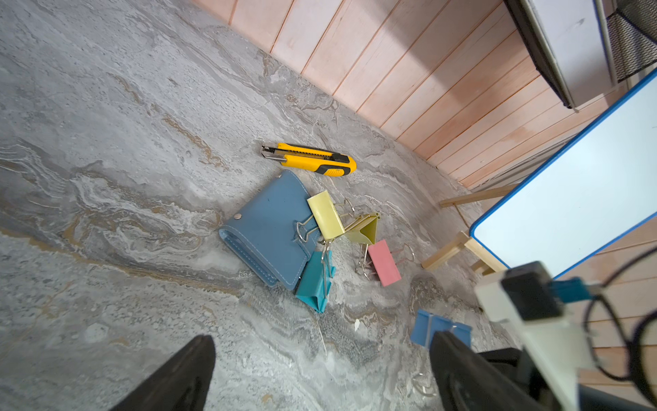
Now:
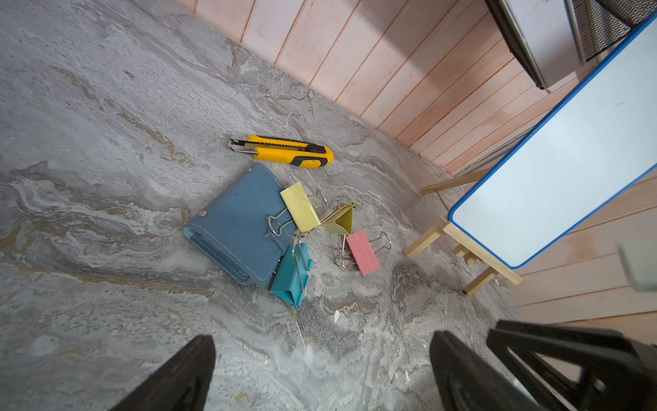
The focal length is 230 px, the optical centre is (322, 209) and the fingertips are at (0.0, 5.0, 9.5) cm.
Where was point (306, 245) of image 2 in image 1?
[330, 252]
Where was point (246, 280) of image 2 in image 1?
[274, 283]
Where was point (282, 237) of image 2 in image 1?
[308, 244]
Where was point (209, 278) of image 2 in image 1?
[240, 279]
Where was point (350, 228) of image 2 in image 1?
[374, 238]
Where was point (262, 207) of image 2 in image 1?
[291, 213]
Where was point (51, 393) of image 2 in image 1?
[100, 379]
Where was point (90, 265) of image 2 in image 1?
[136, 260]
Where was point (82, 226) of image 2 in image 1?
[130, 223]
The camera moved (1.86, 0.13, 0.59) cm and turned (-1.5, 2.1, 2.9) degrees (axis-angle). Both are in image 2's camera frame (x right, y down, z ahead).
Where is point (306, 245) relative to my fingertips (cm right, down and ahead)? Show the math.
Match in image 1: (330, 252)
Lens distortion: small
Corrected for the turn = (330, 252) rotated by (1.5, -2.1, -2.9) degrees = (324, 246)
Disparity in x = 324 - 306 = 18 px
Pixels from centre = 324 - 322 = 2 px
Depth = (focal length * move right - pixels from centre * move ahead) / disparity = (230 * 1.86 - 2 * 0.59) / 18 = (427.8 - 1.18) / 18 = 426.62 / 18 = 23.7 cm
Right of the camera ≈ -1.7 cm
Down from the camera ≈ 3.4 cm
From the fingertips = (right, down, depth) - fingertips = (-1.7, 3.4, 23.7) - (0.0, 5.0, 9.5) = (-1.7, -1.6, 14.2) cm
Would the fingertips close on that exact spot? no
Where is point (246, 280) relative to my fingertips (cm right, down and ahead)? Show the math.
Match in image 1: (274, 283)
Lens distortion: small
Corrected for the turn = (274, 283) rotated by (1.5, -2.1, -2.9) degrees = (269, 280)
Disparity in x = 269 - 246 = 23 px
Pixels from centre = 269 - 322 = -53 px
Depth = (focal length * move right - pixels from centre * move ahead) / disparity = (230 * 1.86 - (-53) * 0.59) / 23 = (427.8 - (-31.27)) / 23 = 459.07 / 23 = 20.0 cm
Right of the camera ≈ -6.6 cm
Down from the camera ≈ 5.7 cm
From the fingertips = (right, down, depth) - fingertips = (-6.6, 5.7, 20.0) - (0.0, 5.0, 9.5) = (-6.6, 0.7, 10.5) cm
Would the fingertips close on that exact spot? no
